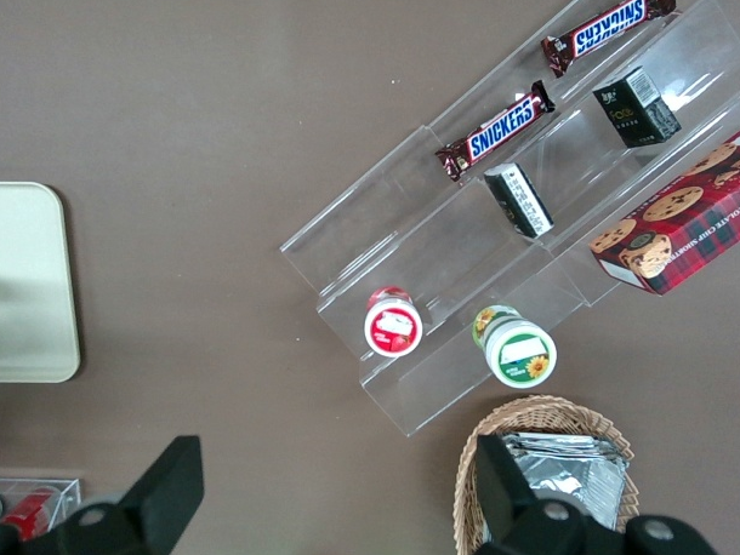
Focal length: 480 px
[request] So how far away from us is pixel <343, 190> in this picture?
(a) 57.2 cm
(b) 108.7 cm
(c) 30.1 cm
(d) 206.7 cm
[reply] (a)
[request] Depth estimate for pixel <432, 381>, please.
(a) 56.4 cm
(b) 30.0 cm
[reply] (a)
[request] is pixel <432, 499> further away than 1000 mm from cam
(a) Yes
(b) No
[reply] (b)
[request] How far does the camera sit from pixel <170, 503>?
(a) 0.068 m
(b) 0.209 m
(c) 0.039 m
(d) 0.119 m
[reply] (d)
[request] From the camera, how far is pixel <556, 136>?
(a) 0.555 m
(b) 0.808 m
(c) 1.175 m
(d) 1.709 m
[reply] (a)
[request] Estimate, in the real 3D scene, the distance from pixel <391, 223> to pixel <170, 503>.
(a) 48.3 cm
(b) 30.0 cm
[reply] (a)
